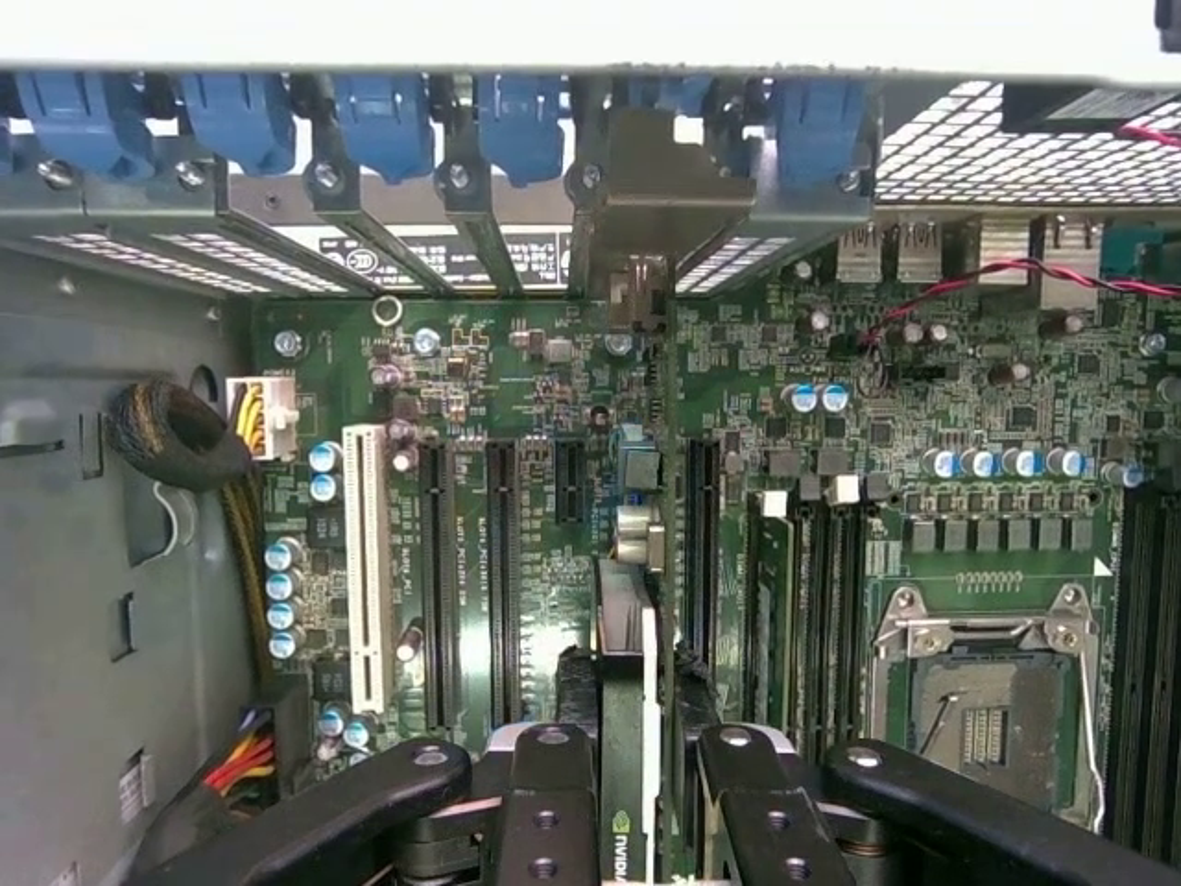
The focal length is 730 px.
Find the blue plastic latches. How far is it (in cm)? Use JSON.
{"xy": [386, 120], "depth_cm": 9.8}
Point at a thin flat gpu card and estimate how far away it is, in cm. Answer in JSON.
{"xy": [624, 704], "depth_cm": 13.4}
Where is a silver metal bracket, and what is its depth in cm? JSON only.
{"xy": [648, 194], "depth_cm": 11.3}
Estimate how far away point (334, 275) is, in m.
0.18
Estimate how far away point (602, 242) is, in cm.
14.1
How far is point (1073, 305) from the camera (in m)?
0.20
